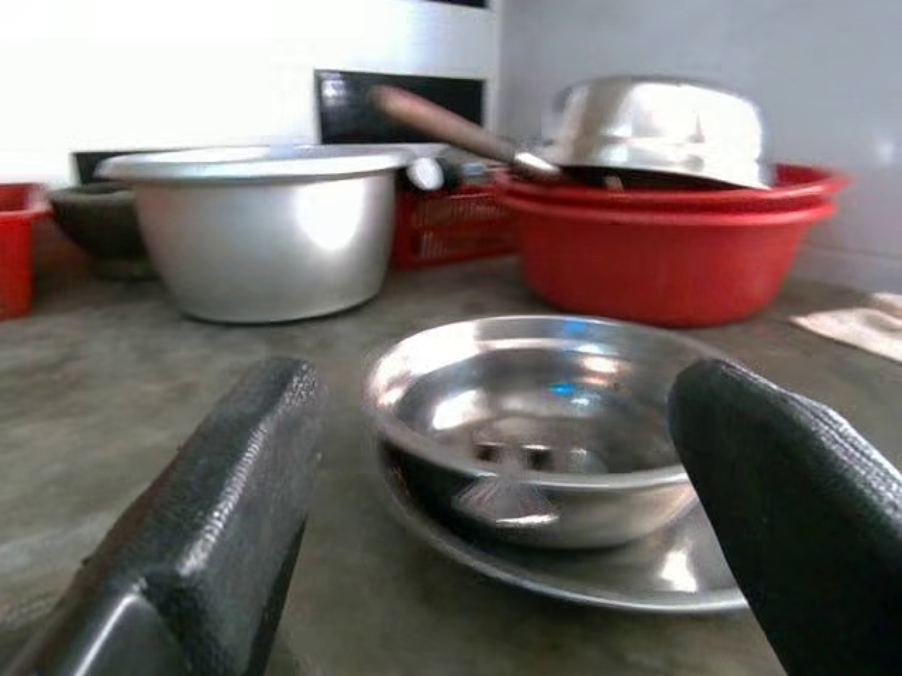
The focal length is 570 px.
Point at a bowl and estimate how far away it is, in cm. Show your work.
Pixel: (699, 130)
Edges: (547, 113), (765, 139)
Size in the image = √((765 - 547)² + (139 - 113)²) = 220 px
True size ≈ 17.1 cm
Depth = focal length × true size / size in the image = 570 × 17.1 / 220 = 44.3 cm
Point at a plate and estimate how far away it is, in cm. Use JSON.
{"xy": [606, 573], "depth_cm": 18.9}
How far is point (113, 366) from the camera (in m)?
0.38
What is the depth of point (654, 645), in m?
0.17
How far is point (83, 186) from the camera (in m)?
0.63
